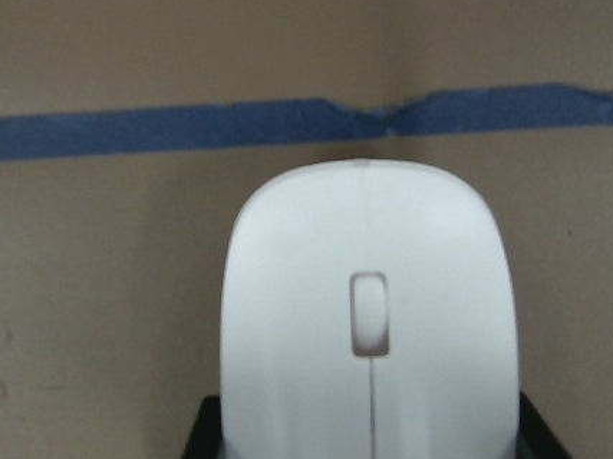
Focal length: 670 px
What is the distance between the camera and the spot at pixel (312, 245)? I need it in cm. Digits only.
14.1
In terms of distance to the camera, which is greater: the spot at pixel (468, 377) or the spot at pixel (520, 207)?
spot at pixel (520, 207)
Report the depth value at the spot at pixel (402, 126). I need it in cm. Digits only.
16.5
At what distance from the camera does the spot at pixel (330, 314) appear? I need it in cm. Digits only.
14.1
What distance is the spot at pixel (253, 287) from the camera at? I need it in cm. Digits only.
14.2
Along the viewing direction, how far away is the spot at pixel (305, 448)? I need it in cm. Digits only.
14.3
